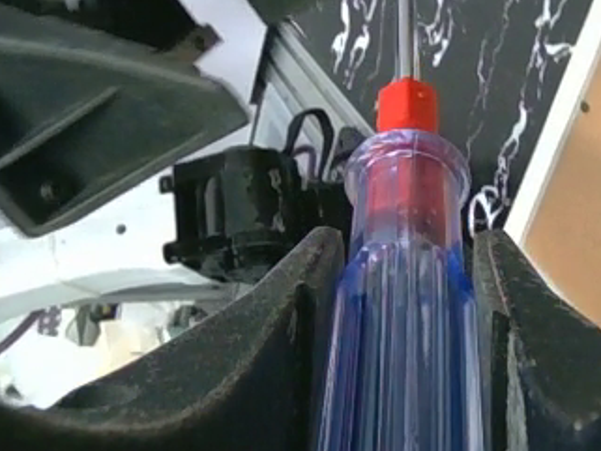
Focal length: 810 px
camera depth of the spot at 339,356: 118 mm
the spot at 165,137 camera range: 218 mm
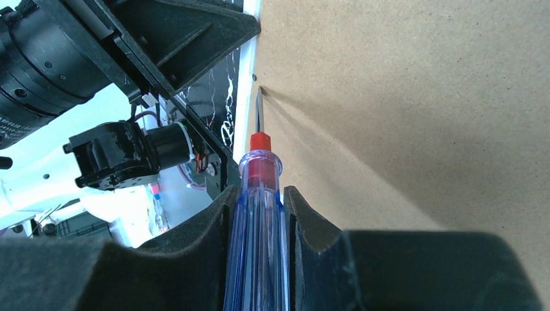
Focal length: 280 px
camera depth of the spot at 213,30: 195 mm
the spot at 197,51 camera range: 198 mm
